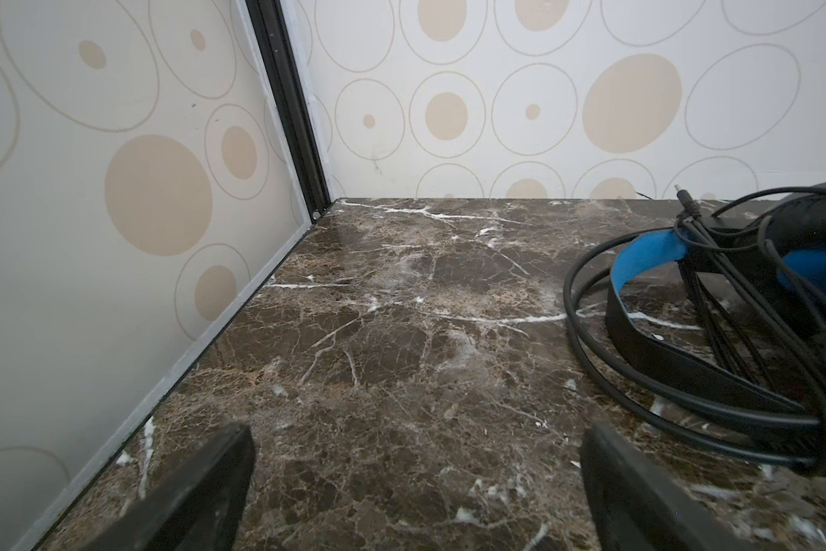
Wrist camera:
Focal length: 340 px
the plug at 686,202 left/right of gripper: right
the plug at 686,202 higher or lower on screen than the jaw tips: higher
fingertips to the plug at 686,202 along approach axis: 8.0 in
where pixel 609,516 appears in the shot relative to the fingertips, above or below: below
